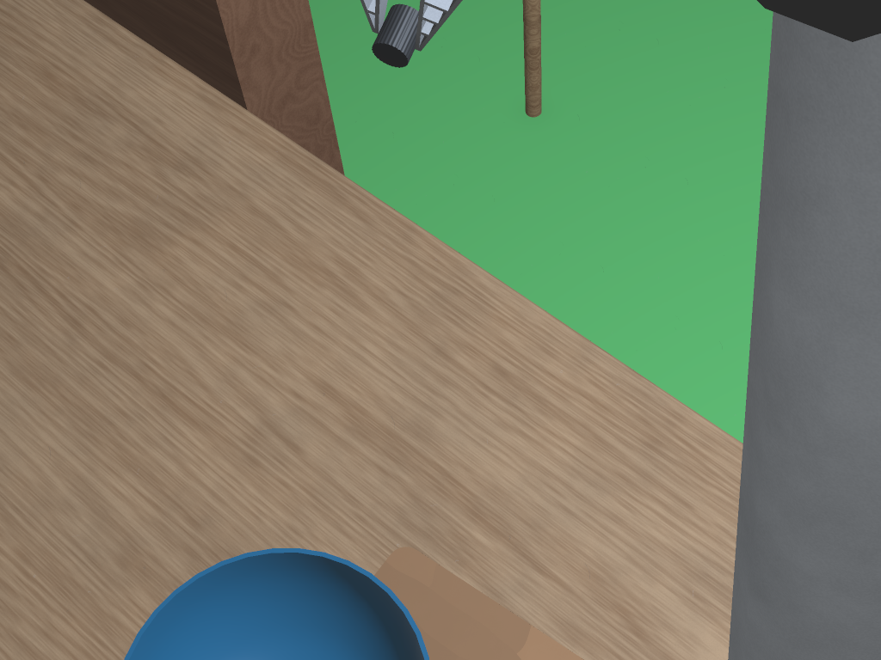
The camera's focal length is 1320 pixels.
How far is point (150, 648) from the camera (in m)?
0.80
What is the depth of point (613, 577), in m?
0.87
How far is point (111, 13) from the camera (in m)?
1.50
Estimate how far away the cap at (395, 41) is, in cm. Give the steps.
Physical size ~ 3.0 cm
Edge pixels: (386, 62), (412, 7)
Size in the image = sqrt((412 - 386)**2 + (62 - 7)**2) = 61 px
Depth = focal length * physical size / size in the image = 1320 * 3.0 / 61 = 64.9 cm
